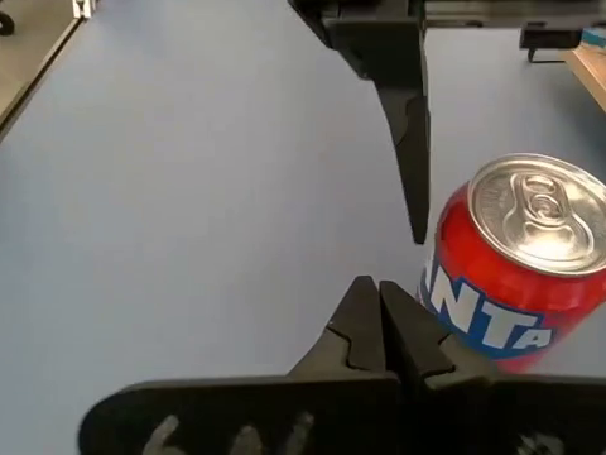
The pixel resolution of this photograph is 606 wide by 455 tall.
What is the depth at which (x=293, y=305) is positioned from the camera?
0.26 metres

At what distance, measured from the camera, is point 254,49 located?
459mm

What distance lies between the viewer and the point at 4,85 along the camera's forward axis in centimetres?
43.3

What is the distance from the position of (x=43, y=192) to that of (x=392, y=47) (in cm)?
31.1

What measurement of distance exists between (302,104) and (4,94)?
29.1cm

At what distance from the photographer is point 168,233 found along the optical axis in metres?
0.30

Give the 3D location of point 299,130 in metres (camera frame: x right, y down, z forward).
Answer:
(-0.002, -0.086, 0.366)

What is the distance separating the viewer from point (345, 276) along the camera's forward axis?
0.883ft

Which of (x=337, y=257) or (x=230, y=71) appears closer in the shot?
(x=337, y=257)

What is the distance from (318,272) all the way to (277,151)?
12.7 cm

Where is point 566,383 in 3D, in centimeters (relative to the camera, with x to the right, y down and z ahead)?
(2.3, 1.4, 3.4)

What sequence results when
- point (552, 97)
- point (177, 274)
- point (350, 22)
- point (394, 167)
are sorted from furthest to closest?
point (552, 97) → point (394, 167) → point (177, 274) → point (350, 22)

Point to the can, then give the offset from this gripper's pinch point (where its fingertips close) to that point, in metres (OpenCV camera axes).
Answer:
(525, 264), offset (0.049, -0.007, 0.015)

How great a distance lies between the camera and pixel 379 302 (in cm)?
8.8

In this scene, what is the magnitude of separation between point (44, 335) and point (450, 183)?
0.962 ft

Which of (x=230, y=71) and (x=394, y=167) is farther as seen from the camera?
(x=230, y=71)

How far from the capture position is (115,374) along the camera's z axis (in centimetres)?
23.9

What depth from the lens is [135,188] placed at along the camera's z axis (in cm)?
33.2
